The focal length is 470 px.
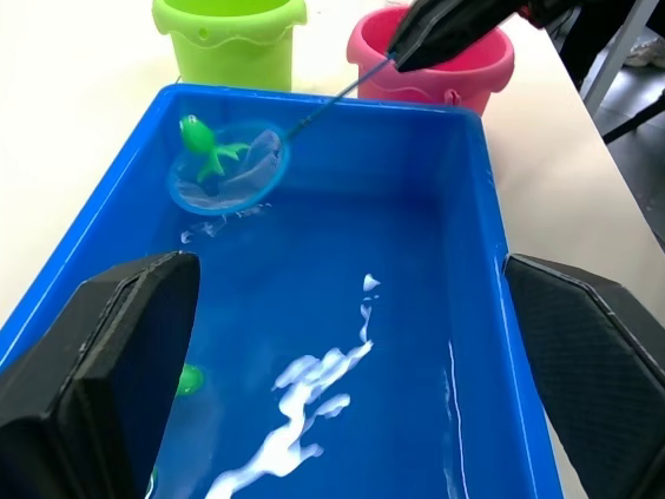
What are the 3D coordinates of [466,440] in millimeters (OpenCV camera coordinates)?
(57, 82, 198)

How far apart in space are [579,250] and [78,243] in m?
0.289

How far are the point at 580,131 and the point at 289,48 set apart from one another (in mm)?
266

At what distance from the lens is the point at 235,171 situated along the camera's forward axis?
0.274 meters

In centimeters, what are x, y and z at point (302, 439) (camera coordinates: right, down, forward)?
(-1.3, 8.3, 20.4)

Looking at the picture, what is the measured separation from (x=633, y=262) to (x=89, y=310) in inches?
13.02

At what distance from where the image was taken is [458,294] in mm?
235

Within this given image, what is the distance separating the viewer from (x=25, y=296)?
0.178 m

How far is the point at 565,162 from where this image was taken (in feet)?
1.225

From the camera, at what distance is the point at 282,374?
22.4cm

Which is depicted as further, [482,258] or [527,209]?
[527,209]

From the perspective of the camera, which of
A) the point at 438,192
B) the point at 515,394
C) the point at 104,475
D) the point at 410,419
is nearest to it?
the point at 104,475

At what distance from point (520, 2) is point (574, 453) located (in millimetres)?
204

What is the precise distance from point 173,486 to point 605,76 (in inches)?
52.65

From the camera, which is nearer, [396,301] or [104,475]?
[104,475]

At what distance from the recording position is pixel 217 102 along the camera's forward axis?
28.1 centimetres

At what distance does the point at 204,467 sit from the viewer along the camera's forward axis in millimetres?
196

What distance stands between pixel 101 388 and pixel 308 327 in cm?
18.6

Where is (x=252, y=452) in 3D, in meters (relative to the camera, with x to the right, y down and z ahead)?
(-0.034, 0.087, 0.200)

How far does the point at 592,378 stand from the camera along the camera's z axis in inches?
2.70

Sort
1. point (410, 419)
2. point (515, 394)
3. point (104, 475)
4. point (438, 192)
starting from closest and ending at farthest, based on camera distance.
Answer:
point (104, 475), point (515, 394), point (410, 419), point (438, 192)

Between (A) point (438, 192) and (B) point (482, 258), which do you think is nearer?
(B) point (482, 258)

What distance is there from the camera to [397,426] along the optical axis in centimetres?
20.7
